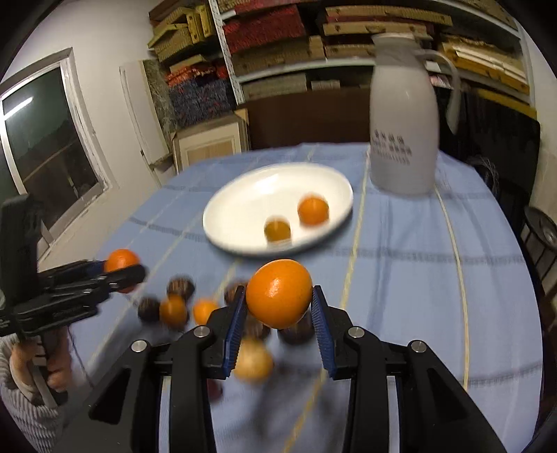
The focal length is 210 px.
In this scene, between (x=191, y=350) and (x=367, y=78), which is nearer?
(x=191, y=350)

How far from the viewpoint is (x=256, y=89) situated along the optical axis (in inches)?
41.21

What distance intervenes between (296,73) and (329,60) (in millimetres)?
207

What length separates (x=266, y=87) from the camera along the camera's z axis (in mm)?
1021

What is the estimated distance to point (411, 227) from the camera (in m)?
0.284

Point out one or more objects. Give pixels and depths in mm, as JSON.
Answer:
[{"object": "white plate", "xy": [251, 202], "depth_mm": 414}, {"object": "tall white jug", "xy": [403, 132], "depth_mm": 274}]

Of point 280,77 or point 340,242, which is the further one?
point 280,77

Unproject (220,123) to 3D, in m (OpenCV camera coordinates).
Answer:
(-0.371, -0.707, 1.161)

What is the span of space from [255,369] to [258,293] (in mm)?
100

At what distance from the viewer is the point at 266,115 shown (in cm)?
107.7

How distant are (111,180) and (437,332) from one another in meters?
1.604

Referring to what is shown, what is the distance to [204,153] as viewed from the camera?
1291 millimetres

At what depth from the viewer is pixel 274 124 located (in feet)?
3.603

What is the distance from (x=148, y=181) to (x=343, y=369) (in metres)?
1.624

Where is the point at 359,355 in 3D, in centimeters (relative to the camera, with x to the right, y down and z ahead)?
(2.7, 4.0, 6.1)

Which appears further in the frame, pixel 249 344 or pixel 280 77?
pixel 280 77

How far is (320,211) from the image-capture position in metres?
0.299

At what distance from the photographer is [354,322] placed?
0.668 ft
